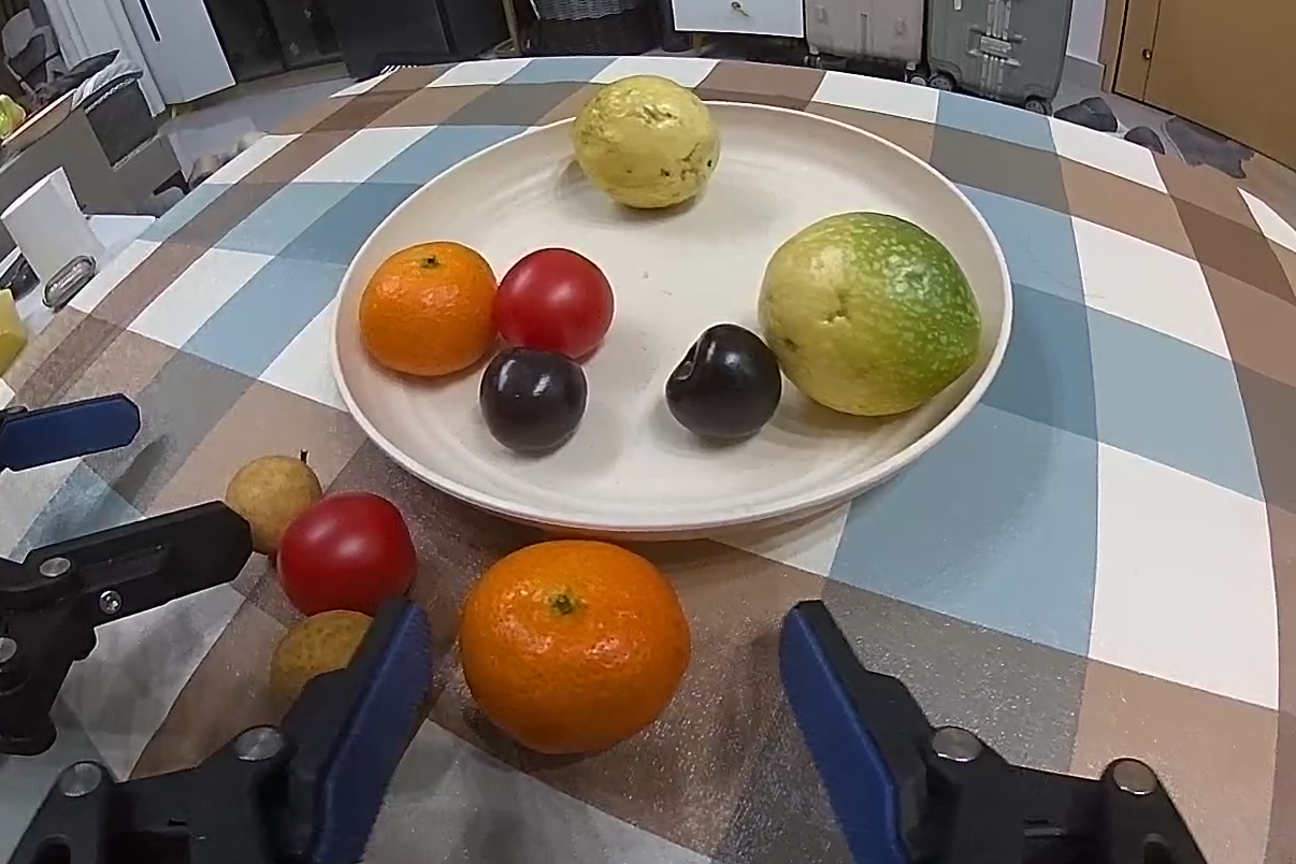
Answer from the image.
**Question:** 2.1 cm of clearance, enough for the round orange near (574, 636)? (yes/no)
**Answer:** no

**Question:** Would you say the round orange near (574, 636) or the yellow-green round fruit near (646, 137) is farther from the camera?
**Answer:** the yellow-green round fruit

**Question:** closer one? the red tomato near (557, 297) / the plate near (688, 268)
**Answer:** the red tomato

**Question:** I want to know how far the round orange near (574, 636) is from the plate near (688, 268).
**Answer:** 14.7 cm

